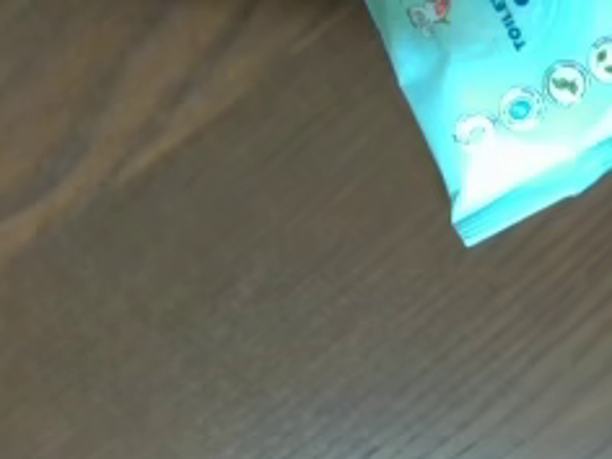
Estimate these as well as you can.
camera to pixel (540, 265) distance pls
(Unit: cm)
27.1 cm.

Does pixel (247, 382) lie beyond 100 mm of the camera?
Yes.

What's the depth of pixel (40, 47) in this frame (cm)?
30.1 cm.

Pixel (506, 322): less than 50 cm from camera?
Yes.

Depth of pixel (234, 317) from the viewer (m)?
0.287 m.

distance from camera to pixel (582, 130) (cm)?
24.7 cm.

